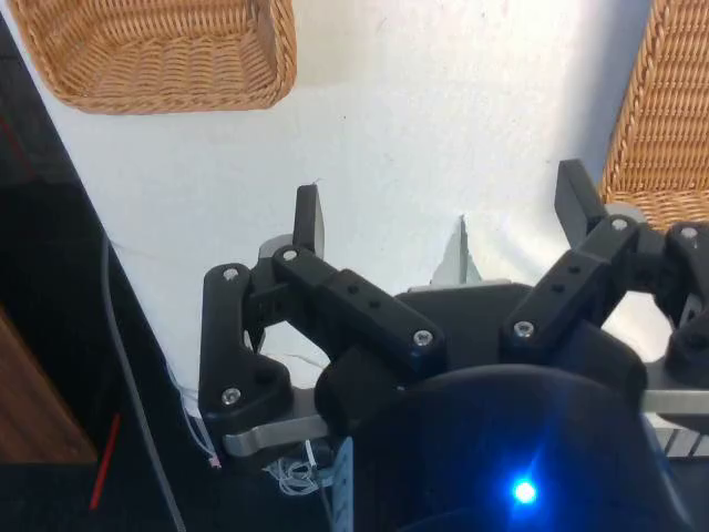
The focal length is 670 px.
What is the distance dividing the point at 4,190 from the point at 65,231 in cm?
16.1

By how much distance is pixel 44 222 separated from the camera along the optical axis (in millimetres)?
1342

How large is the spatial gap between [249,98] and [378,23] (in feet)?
0.402

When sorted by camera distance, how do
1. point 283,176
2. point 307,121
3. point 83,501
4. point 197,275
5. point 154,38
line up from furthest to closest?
1. point 83,501
2. point 197,275
3. point 283,176
4. point 307,121
5. point 154,38

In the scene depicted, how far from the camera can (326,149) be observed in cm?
63.8

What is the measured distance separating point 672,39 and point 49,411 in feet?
3.171

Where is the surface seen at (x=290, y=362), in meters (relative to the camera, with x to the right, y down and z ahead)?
(-0.086, 0.110, 0.876)

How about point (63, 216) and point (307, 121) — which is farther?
point (63, 216)

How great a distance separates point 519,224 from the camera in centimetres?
70.3

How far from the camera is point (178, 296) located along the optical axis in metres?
0.793

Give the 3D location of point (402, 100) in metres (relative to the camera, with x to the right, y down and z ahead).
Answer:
(0.041, -0.158, 0.599)

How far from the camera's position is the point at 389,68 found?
576 mm

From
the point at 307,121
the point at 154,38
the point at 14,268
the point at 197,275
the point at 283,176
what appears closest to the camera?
the point at 154,38

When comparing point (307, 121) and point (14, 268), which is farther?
point (14, 268)

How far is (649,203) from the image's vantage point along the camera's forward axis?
2.123 feet

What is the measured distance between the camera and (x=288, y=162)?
64.9 centimetres

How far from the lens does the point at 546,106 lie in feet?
1.974

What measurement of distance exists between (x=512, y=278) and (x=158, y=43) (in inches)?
17.25

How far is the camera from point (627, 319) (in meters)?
0.812

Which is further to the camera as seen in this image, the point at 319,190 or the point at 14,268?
the point at 14,268

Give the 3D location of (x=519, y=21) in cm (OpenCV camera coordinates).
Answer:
(13.0, -20.6, 54.5)

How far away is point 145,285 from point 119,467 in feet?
1.878

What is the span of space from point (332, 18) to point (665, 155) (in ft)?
1.075
